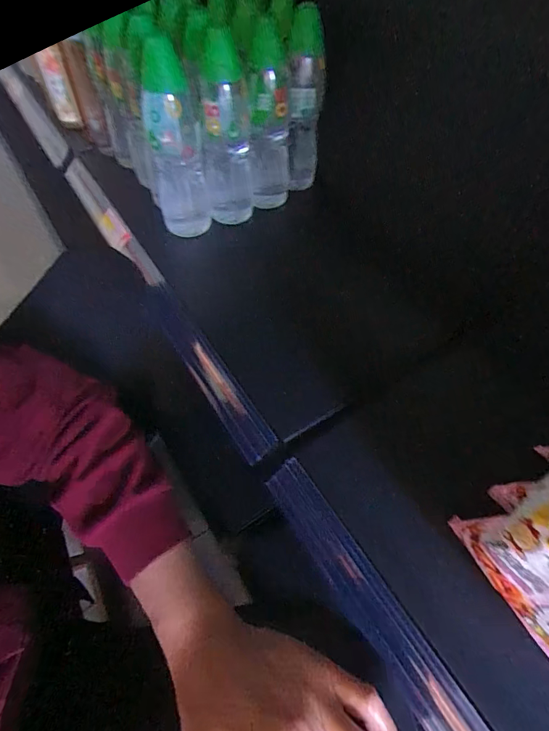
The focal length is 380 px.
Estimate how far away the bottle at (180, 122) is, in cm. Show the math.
Edge pixels: (154, 33), (190, 239)
Actual size ≈ 29.3 cm
Size in the image = √((190 - 154)² + (239 - 33)²) = 209 px
Distance = focal length · actual size / size in the image = 380 · 29.3 / 209 = 53.3 cm
